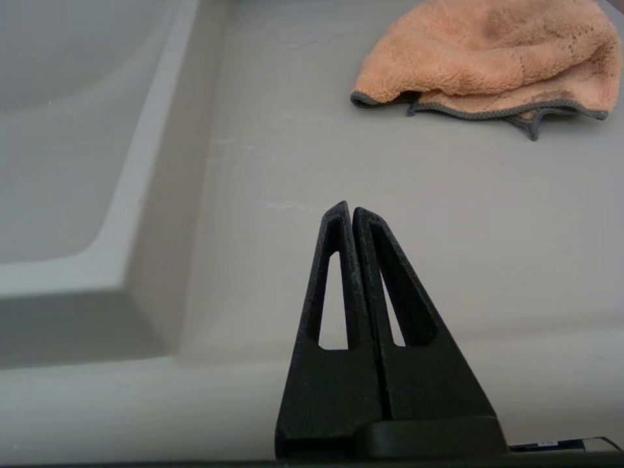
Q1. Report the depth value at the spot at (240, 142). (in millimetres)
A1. 284 millimetres

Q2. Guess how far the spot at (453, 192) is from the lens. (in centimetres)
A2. 24.7 centimetres

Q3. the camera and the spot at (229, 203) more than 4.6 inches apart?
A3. yes

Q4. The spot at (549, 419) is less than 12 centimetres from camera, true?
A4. no

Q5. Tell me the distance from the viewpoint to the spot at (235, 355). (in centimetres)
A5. 19.7 centimetres

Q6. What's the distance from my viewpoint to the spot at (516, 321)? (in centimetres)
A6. 19.8 centimetres

